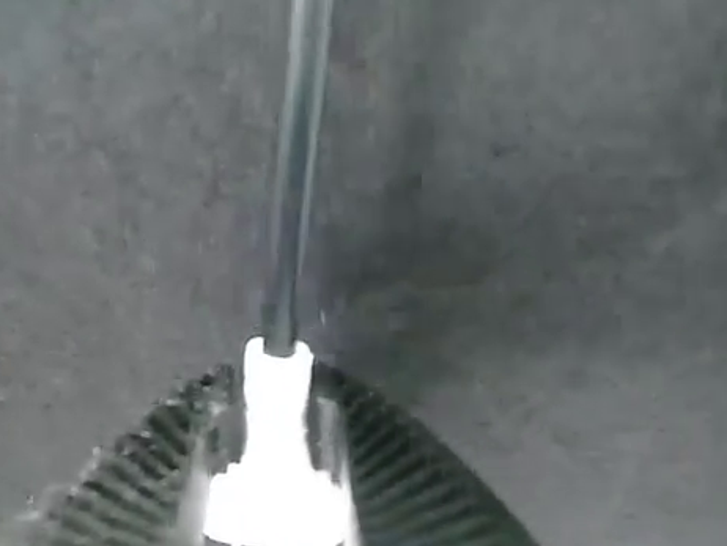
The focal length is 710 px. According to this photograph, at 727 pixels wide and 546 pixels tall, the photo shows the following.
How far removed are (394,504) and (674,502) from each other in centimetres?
11.2

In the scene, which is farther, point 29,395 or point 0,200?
point 29,395

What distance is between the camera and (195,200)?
5.01 inches

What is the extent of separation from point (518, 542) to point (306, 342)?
0.068 m

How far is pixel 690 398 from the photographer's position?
0.158 meters

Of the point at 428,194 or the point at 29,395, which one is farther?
the point at 29,395

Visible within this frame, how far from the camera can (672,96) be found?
119mm

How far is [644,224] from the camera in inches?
5.22

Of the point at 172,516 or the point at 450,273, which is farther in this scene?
the point at 450,273

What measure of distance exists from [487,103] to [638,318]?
0.056 meters

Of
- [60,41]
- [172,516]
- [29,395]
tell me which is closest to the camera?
[172,516]

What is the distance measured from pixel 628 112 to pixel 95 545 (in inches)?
4.01

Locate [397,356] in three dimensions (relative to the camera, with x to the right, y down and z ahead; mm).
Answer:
(7, 17, 150)

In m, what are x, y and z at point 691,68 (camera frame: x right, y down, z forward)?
(0.050, -0.031, 0.116)

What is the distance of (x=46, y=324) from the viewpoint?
143 millimetres

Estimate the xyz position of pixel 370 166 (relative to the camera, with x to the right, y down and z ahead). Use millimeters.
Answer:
(1, -18, 124)

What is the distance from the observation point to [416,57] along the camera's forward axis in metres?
0.114

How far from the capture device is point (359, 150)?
12.3 centimetres

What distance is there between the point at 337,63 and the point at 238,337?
0.198 feet

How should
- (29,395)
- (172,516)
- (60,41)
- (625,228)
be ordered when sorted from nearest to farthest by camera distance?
(172,516)
(60,41)
(625,228)
(29,395)

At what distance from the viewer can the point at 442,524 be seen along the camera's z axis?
93 millimetres

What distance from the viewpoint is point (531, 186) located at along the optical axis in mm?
128

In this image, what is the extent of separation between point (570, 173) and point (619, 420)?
0.211ft
